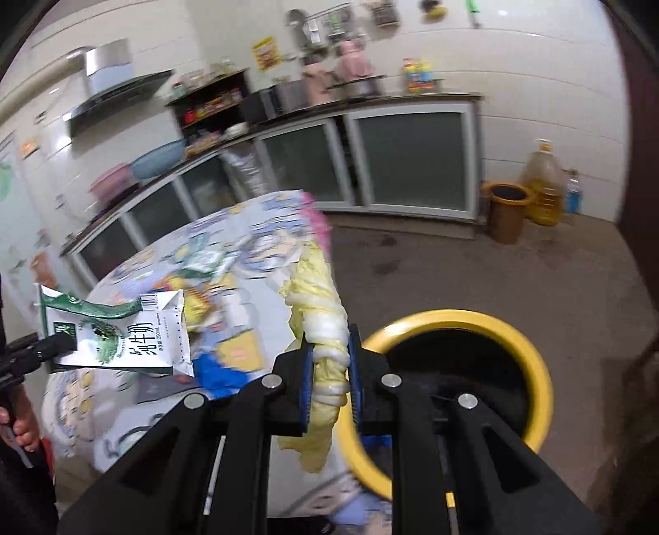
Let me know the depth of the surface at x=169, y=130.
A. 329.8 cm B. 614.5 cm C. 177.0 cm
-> C. 177.0 cm
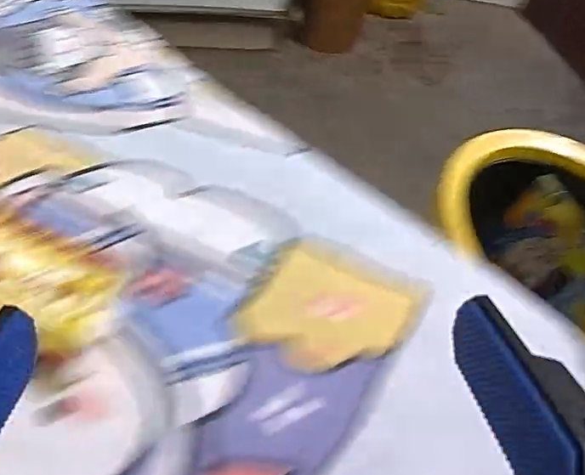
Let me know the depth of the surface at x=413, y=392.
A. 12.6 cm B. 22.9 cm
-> B. 22.9 cm
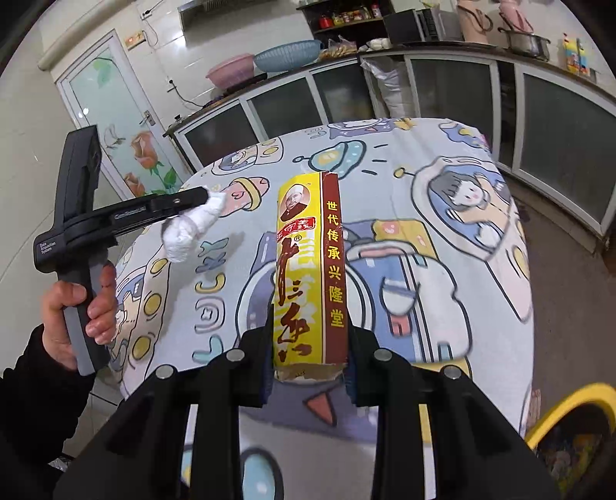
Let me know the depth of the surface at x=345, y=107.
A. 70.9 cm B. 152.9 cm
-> B. 152.9 cm
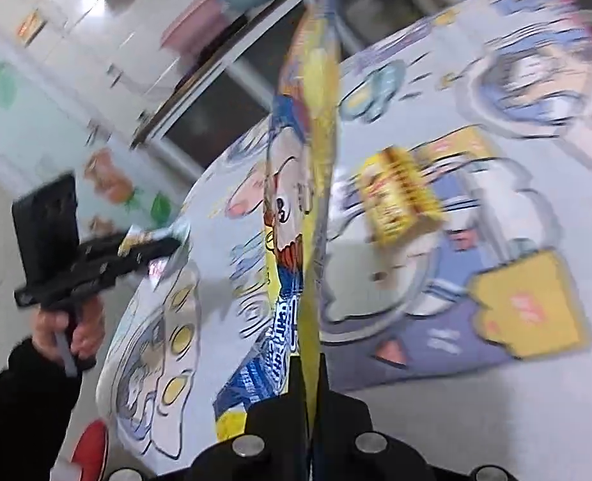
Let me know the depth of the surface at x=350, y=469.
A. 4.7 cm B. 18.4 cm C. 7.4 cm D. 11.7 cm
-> C. 7.4 cm
